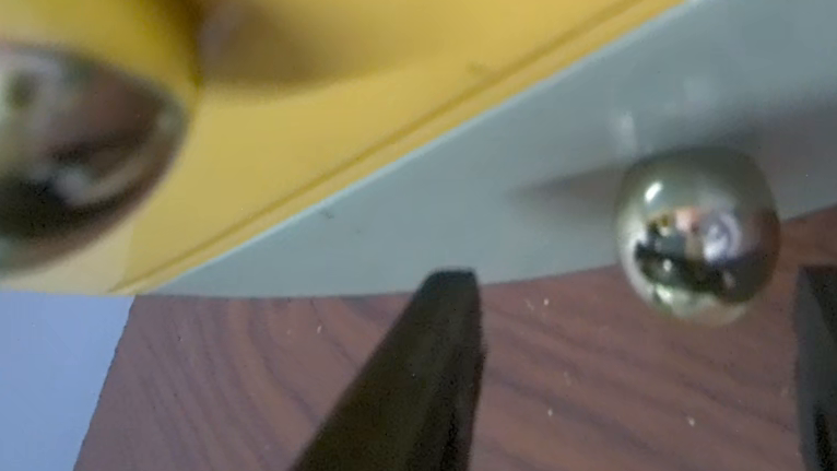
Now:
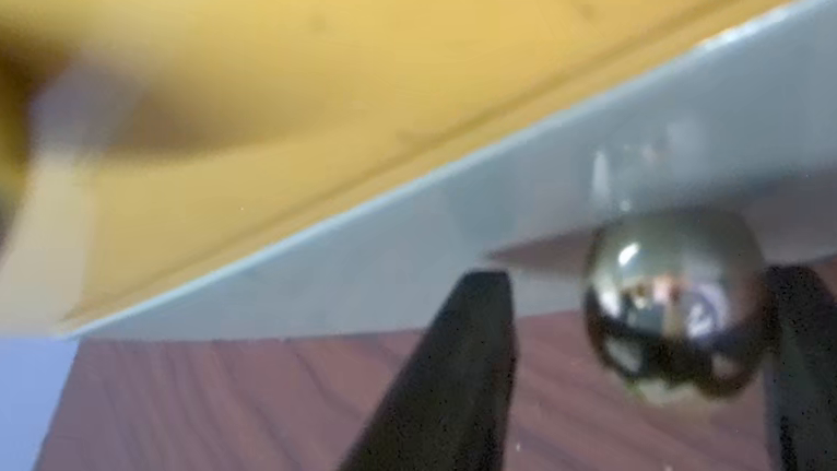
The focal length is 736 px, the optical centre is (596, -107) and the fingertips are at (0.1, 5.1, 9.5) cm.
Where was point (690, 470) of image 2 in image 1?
[711, 420]
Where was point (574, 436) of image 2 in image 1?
[602, 397]
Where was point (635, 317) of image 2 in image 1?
[661, 243]
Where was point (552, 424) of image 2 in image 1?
[581, 388]
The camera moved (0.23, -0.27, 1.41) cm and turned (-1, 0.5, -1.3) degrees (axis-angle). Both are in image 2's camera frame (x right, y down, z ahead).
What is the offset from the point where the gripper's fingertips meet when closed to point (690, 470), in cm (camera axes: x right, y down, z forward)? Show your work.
In image 1: (711, 420)
Lens distortion: small
With the camera's turn undone = (711, 420) rotated by (1, -0.5, 1.3) degrees = (691, 403)
Parallax in y = 403 - 470 = -67 px
Pixels from centre = 403 - (-107) = 510 px
Depth = (focal length · move down - pixels from centre · move ahead) / parallax = (736 · (-0.27) - 510 · 1.41) / (-67) = (-198.72 - 719.1) / (-67) = -917.82 / (-67) = 13.7 cm
Right of the camera ≈ 1.7 cm
Down from the camera ≈ 10.0 cm
Offset = (right, down, depth) - fingertips = (1.7, 10.0, 13.7) - (0.1, 5.1, 9.5) = (1.6, 4.9, 4.2) cm
Between the fingers? no
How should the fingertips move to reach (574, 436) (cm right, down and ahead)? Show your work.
In image 1: (602, 397)
Lens distortion: small
With the camera's turn undone = (602, 397) rotated by (1, -0.5, 1.3) degrees = (584, 378)
Parallax in y = 378 - 436 = -58 px
Pixels from centre = 378 - (-107) = 485 px
Depth = (focal length · move down - pixels from centre · move ahead) / parallax = (736 · (-0.27) - 485 · 1.41) / (-58) = (-198.72 - 683.85) / (-58) = -882.57 / (-58) = 15.2 cm
Right of the camera ≈ -0.5 cm
Down from the camera ≈ 10.5 cm
Offset = (right, down, depth) - fingertips = (-0.5, 10.5, 15.2) - (0.1, 5.1, 9.5) = (-0.6, 5.4, 5.7) cm
Between the fingers? no
